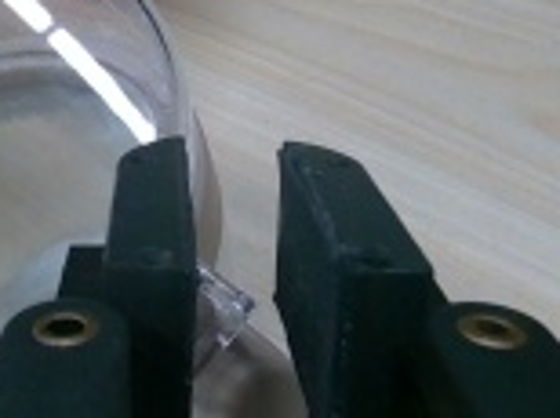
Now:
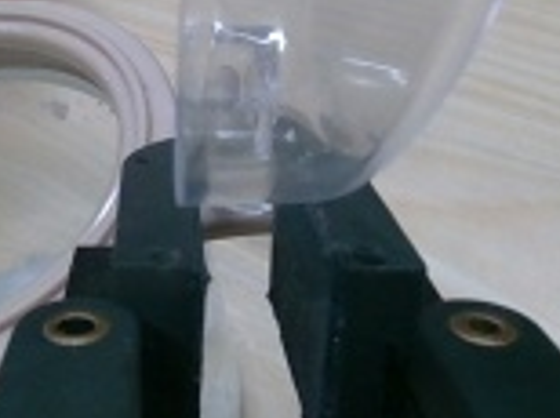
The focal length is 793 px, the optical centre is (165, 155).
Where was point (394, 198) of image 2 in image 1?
[555, 115]
